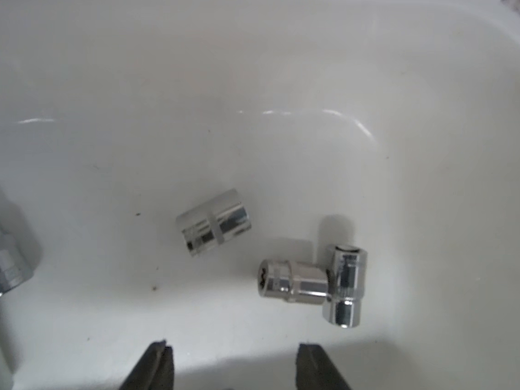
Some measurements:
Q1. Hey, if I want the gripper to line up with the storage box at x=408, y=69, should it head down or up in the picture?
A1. up

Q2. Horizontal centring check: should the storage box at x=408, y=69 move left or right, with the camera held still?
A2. left

